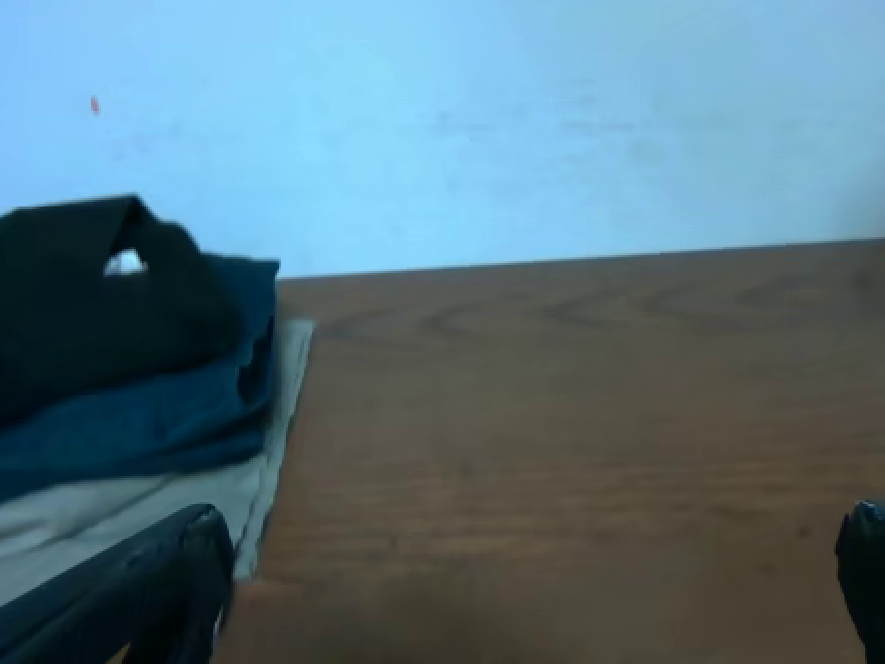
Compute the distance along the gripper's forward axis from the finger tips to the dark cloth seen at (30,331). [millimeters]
240 mm
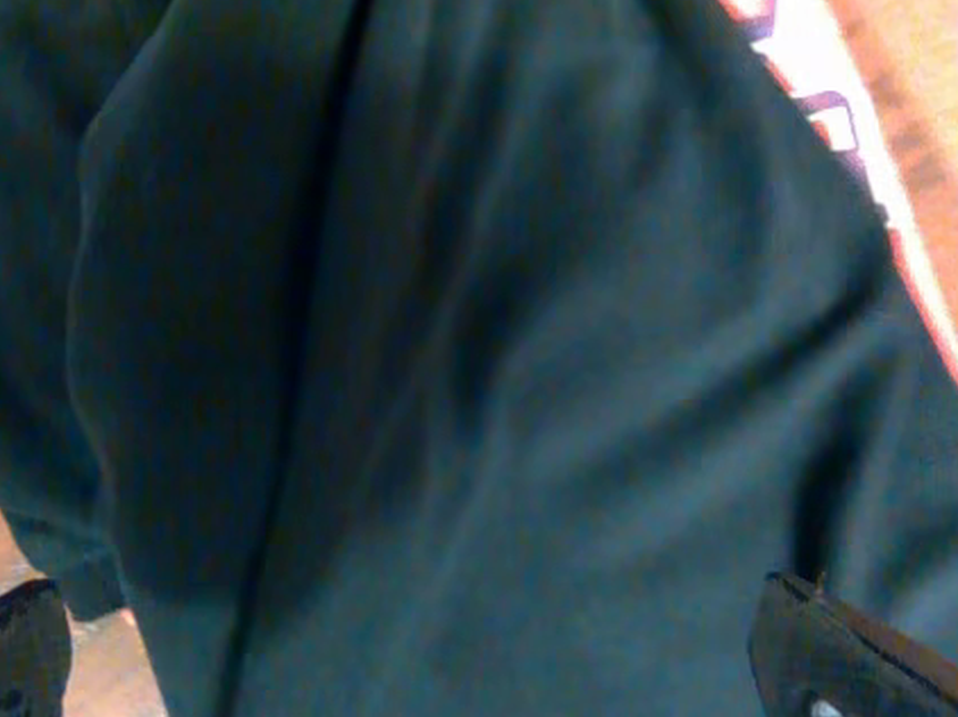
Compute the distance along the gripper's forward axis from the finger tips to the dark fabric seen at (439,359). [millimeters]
88 mm
